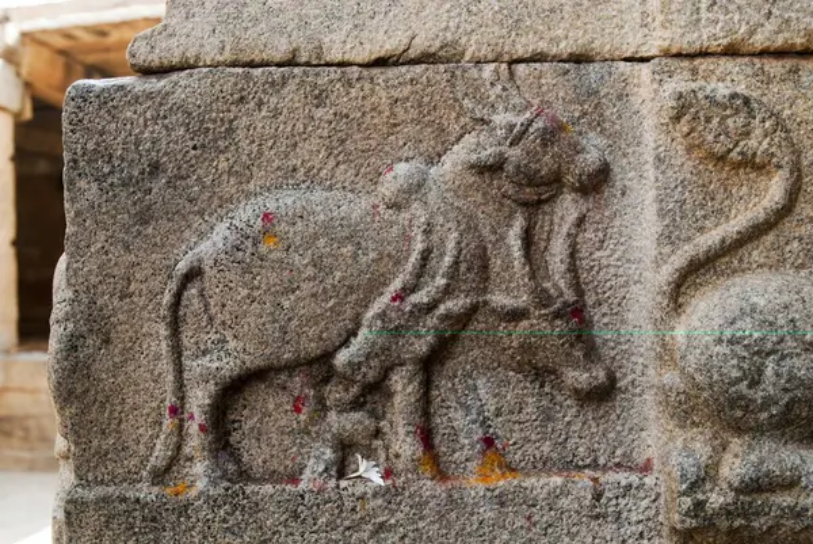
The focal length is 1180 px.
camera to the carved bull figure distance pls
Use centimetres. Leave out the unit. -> 98.6
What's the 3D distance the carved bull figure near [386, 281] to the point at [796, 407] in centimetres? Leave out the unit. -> 34.4
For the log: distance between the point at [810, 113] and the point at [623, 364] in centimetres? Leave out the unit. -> 25.6
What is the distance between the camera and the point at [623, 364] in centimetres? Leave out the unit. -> 99.3
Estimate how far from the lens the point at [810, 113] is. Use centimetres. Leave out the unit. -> 96.5
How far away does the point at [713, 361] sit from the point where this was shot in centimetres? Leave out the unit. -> 93.6
